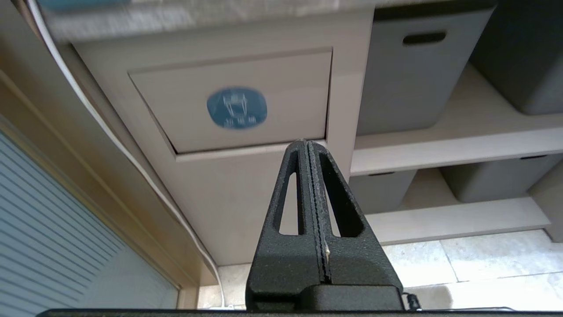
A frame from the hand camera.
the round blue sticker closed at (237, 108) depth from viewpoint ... 47 centimetres
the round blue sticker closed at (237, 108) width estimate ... 10 centimetres
